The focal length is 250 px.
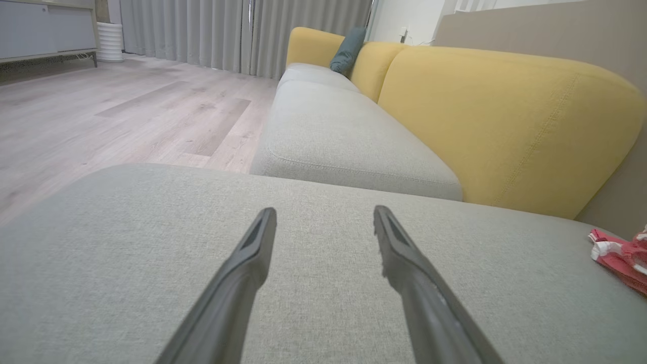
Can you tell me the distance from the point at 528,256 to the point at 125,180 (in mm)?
562

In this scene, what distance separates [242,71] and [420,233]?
12.054 ft

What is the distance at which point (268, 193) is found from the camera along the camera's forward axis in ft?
1.17

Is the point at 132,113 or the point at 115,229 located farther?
the point at 132,113

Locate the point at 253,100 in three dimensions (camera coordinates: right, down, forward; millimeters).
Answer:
(-627, -827, 2209)

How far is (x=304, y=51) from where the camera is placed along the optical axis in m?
2.48

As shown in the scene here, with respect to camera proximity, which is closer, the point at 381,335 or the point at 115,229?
the point at 381,335

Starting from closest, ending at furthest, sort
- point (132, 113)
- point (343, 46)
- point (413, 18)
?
point (132, 113), point (413, 18), point (343, 46)

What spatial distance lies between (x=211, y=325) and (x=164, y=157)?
1.26 metres

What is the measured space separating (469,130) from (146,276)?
2.681 ft

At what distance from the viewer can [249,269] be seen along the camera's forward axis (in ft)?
0.25

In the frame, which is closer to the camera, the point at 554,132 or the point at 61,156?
the point at 554,132

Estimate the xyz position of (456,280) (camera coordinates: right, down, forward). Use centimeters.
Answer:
(14.4, 9.5, 26.3)

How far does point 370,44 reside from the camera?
194.1cm

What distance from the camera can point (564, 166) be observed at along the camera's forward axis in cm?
55.2

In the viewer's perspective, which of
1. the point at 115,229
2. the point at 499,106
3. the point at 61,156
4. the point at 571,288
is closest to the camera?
the point at 115,229

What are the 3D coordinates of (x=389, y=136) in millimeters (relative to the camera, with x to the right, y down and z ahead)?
(203, -172, 757)

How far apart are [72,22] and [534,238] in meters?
3.11

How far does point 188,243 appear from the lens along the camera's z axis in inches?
9.70

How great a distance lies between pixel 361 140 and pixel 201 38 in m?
3.46

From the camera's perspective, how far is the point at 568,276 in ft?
1.02

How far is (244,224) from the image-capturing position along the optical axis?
0.930ft

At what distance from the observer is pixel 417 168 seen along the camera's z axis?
63.9 cm
